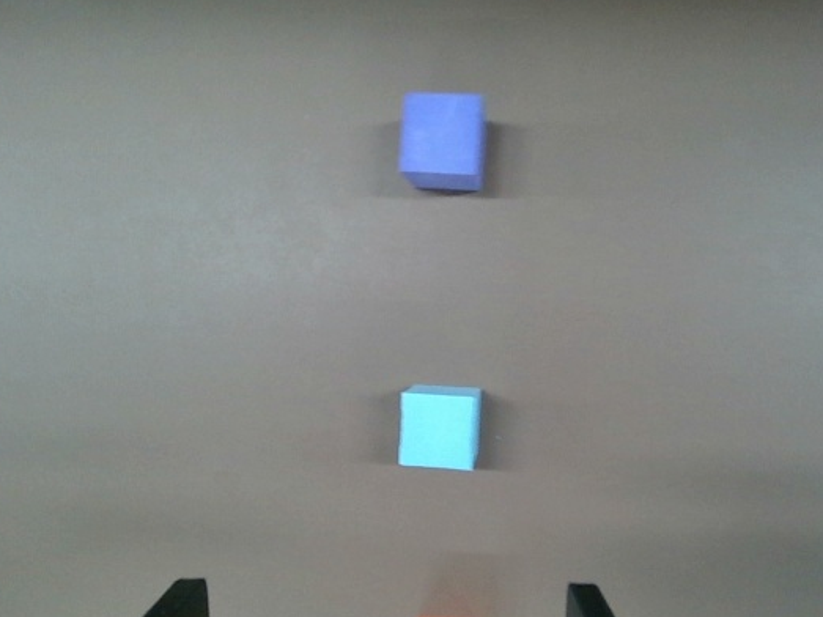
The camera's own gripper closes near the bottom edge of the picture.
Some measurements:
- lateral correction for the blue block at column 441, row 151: Right by 0.020 m.
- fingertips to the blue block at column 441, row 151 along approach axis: 0.331 m.
